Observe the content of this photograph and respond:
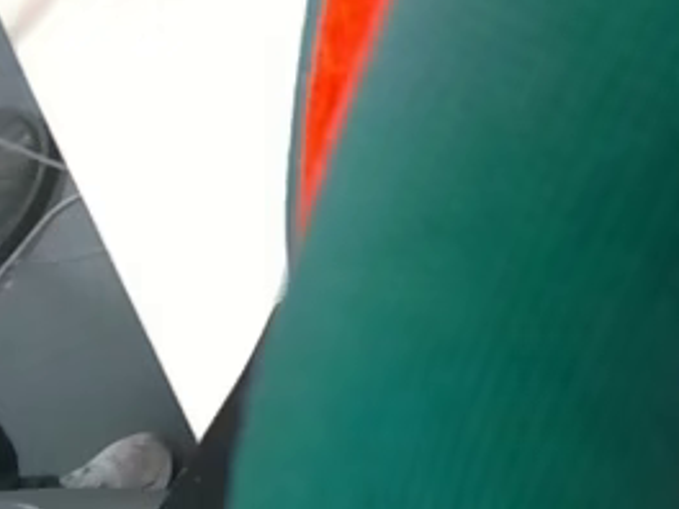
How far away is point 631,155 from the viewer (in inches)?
1.75

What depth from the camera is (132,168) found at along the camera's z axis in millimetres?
365

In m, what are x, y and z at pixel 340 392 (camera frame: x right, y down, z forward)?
(0.000, 0.007, 0.049)

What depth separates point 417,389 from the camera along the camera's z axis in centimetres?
4.6

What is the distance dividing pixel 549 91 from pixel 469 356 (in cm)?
1.2

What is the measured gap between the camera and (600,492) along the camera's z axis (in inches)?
1.81

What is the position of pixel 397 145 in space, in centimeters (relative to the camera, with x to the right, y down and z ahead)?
(0.3, -0.5, 4.8)

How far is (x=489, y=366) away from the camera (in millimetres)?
45

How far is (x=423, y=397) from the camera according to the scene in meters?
0.046

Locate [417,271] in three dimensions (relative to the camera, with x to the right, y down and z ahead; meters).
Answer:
(0.004, 0.001, 0.047)

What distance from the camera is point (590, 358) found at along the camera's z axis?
0.149ft

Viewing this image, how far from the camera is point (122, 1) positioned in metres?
0.421

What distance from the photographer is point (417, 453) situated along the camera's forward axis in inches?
1.82
